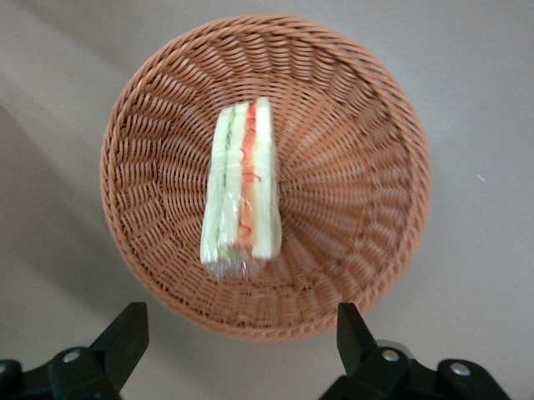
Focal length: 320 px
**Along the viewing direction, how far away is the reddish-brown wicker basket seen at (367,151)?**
0.303 meters

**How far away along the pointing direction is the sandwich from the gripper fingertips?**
0.087 meters

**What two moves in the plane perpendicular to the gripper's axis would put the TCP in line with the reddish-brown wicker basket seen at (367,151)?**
right: 0.105 meters, then up: 0.078 meters

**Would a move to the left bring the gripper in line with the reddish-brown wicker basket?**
no

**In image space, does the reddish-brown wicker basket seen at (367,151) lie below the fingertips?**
no

